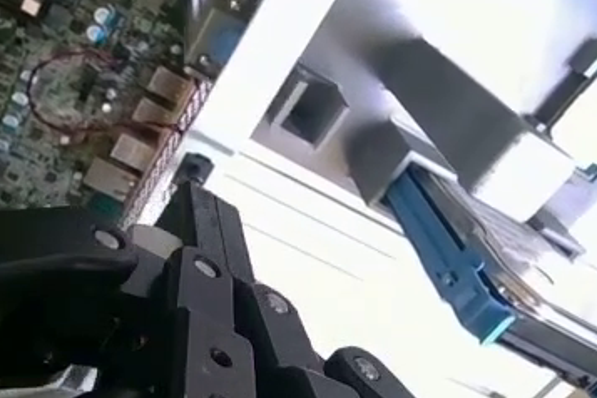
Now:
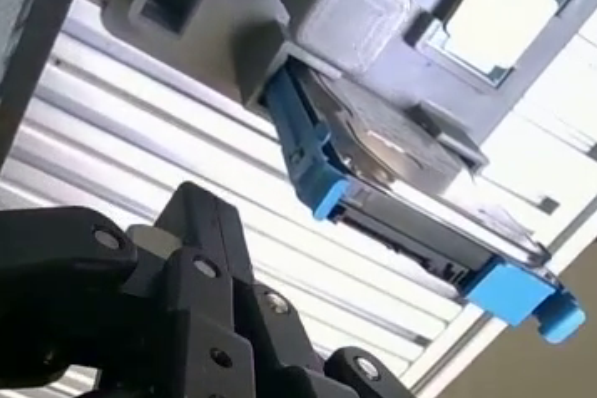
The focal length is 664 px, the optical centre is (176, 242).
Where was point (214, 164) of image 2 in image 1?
[321, 244]
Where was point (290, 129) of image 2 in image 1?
[431, 244]
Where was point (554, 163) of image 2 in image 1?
out of view
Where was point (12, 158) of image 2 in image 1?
hidden
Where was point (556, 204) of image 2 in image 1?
out of view
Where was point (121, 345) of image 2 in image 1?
on the gripper
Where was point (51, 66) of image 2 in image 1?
hidden
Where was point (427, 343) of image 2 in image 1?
out of view
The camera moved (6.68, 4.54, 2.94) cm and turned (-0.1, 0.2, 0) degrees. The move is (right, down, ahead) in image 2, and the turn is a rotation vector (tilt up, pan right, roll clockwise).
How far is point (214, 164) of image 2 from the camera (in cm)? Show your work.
In image 1: (321, 244)
Lens distortion: small
Without the rotation = (321, 244) rotated by (0.1, -0.2, 0) degrees = (319, 243)
Disparity in x = 319 - 214 = 105 px
Pixels from centre = 319 - 176 = 143 px
Depth = (focal length * move right - pixels from centre * move ahead) / disparity = (664 * 6.68 - 143 * 2.94) / 105 = (4435.52 - 420.42) / 105 = 4015.1 / 105 = 38.2 cm
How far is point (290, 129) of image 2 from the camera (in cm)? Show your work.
In image 1: (431, 244)
Lens distortion: small
Without the rotation = (431, 244) rotated by (0.1, -0.2, 0) degrees = (428, 243)
Disparity in x = 428 - 290 = 138 px
Pixels from centre = 428 - 176 = 252 px
Depth = (focal length * move right - pixels from centre * move ahead) / disparity = (664 * 6.68 - 252 * 2.94) / 138 = (4435.52 - 740.88) / 138 = 3694.64 / 138 = 26.8 cm
